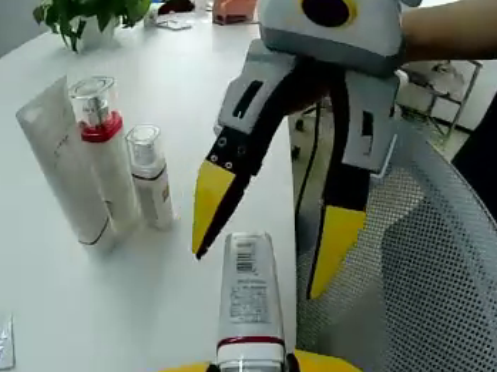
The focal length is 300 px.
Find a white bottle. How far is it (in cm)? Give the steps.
Location: (148, 163)
Edge pixels: (132, 180), (167, 174)
Span in the image = sqrt((167 - 132)**2 + (180 - 174)**2) = 36 px
Actual span ~ 3.4 cm
Distance from the camera = focal length * actual span / span in the image = 300 * 3.4 / 36 = 28.3 cm
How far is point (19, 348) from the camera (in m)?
0.225
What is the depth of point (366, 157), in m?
0.141
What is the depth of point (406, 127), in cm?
24.1
